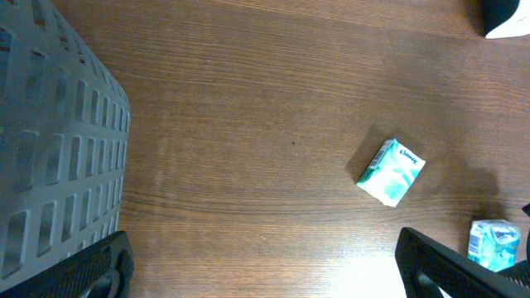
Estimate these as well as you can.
1. How far is it, along the gripper's heading, from the fingertips to the grey slotted basket at (65, 111)? Use cm.
7.2
2. End effector frame, image vertical: up or down toward the grey slotted basket at (65, 111)?
up
3. gripper to the grey slotted basket at (65, 111): go left or go right?
left
